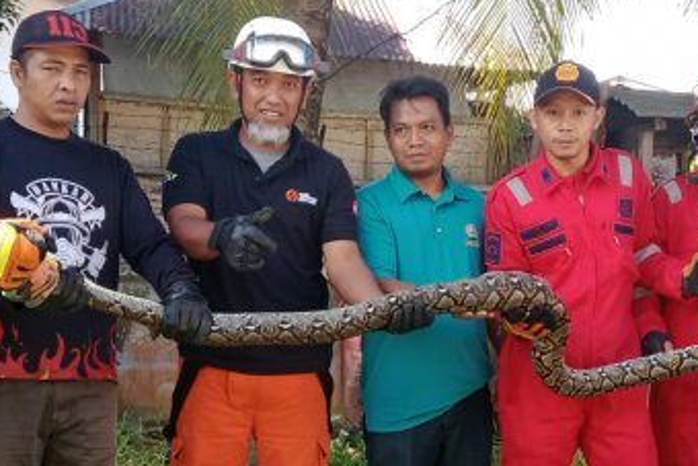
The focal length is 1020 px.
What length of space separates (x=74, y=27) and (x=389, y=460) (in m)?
1.84

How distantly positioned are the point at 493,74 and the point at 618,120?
7.25 ft

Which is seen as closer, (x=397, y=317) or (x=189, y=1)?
(x=397, y=317)

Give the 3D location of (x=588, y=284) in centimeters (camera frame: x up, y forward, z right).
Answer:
(-19, 363, 87)

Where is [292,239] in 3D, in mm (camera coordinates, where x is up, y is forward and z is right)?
(-26, 3662, -200)

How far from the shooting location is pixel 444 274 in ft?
12.6

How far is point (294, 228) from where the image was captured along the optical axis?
12.0 ft

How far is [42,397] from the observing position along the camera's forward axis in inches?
126

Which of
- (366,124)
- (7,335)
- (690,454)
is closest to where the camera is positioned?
(7,335)

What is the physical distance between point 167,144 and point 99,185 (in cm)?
850

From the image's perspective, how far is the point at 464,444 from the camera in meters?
3.82

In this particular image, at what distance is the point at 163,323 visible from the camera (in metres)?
3.02

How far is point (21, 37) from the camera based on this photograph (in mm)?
3333

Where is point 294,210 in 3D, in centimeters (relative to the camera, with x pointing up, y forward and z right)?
(8, 368, -19)

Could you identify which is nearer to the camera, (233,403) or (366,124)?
(233,403)

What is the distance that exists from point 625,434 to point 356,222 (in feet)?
4.07

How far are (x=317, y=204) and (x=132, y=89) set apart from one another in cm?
1007

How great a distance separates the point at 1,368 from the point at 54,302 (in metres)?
0.52

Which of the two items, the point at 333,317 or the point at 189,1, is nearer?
the point at 333,317

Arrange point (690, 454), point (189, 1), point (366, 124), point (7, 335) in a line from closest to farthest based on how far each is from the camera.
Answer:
point (7, 335), point (690, 454), point (189, 1), point (366, 124)

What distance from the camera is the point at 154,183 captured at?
36.4 feet

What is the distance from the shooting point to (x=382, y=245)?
385cm

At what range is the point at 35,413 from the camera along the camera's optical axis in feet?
10.5
